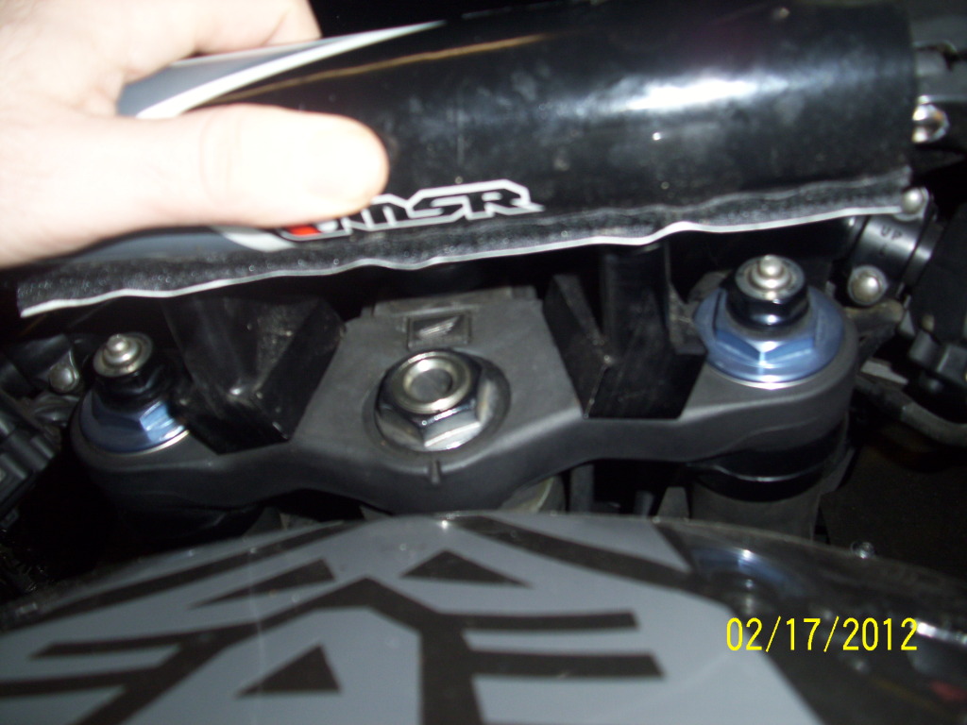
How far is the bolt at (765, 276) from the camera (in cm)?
28.7
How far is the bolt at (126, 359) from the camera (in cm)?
30.8
